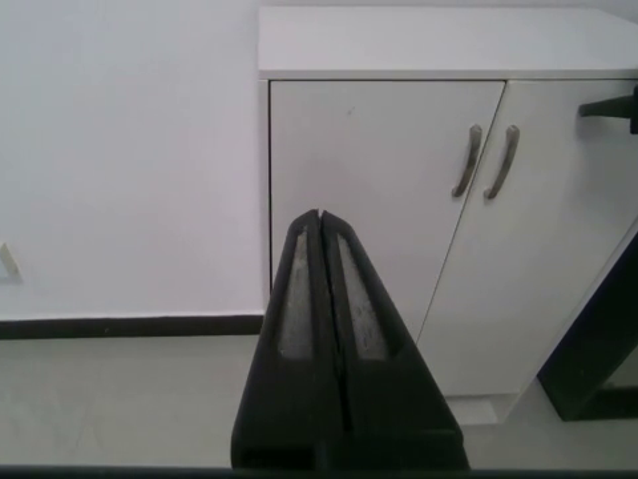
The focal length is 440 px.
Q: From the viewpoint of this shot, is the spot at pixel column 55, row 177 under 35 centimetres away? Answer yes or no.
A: No.
